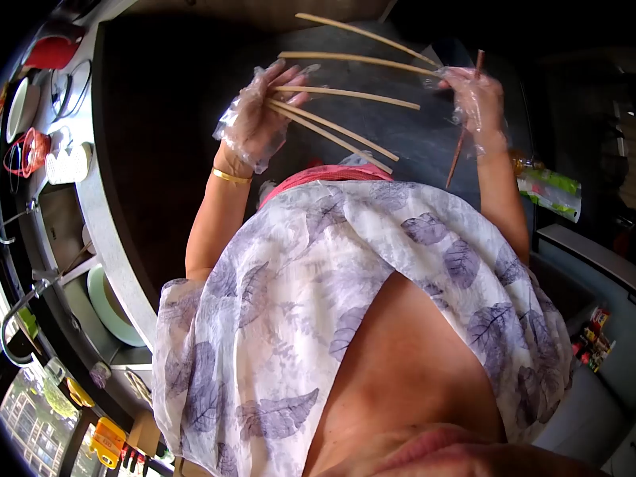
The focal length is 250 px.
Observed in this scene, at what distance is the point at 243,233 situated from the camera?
0.716 ft

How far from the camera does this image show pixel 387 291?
0.157 m

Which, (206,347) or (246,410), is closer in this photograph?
(246,410)

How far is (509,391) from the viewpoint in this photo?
0.358ft

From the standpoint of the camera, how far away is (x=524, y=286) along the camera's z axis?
0.160 meters

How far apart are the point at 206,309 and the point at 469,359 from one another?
20.9 cm

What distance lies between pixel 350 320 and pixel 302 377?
0.044 meters

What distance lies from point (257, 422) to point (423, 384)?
104 mm

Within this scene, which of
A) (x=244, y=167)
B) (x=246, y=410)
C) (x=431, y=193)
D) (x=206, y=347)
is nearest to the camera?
(x=246, y=410)

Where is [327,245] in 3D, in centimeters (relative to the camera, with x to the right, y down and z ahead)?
(0.7, 0.5, 18.5)

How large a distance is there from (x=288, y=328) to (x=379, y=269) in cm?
7.1

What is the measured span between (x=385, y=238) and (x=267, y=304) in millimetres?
100

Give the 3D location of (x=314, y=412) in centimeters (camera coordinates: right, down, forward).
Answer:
(-0.4, 9.1, 10.6)

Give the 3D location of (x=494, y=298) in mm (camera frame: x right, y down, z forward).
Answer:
(137, 45, 151)

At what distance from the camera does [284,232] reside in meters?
0.206

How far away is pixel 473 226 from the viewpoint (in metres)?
0.207

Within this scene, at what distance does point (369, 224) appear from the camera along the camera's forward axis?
195 millimetres

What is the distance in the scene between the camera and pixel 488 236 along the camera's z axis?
0.198 meters

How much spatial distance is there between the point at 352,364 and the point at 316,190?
6.06 inches

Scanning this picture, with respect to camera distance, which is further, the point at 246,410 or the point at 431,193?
the point at 431,193

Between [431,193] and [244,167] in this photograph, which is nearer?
[431,193]

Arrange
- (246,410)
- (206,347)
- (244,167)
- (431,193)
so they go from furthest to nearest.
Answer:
(244,167)
(431,193)
(206,347)
(246,410)

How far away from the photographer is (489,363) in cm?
11.8
